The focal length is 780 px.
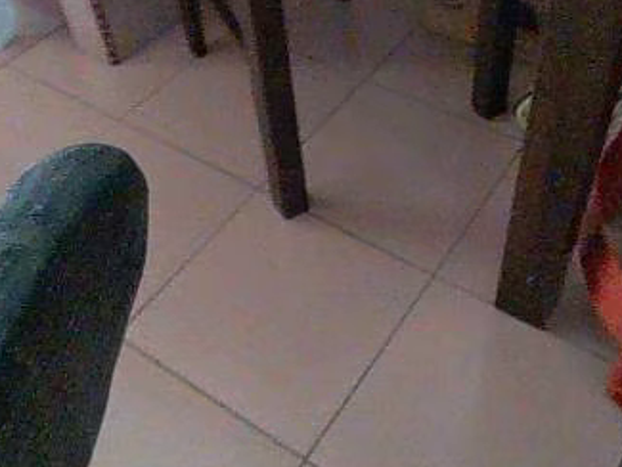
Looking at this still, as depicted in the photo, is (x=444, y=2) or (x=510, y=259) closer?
(x=510, y=259)

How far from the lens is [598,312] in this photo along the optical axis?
0.897 metres

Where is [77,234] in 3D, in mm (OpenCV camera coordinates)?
(-23, 0, 79)

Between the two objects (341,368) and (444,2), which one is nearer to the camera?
(341,368)

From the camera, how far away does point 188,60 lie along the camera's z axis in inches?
48.24

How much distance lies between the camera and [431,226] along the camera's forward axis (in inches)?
38.97

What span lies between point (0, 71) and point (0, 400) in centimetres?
129.5

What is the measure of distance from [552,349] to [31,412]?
2.838 ft

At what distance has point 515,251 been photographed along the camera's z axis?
0.818 metres

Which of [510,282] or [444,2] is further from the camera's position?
[444,2]

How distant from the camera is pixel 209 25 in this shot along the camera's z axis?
1.274 m

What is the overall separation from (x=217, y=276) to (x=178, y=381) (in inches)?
5.48

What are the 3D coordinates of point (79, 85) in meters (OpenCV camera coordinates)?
(-0.361, -0.233, 1.207)

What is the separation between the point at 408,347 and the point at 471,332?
0.075 metres

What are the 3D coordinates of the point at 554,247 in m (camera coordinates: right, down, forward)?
(0.248, 0.014, 0.783)

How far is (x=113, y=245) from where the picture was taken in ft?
0.292

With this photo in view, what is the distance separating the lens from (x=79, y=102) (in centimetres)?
118.2

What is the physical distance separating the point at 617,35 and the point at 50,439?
0.571 metres

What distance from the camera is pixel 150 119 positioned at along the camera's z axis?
1147 mm

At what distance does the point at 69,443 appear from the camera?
0.080 m
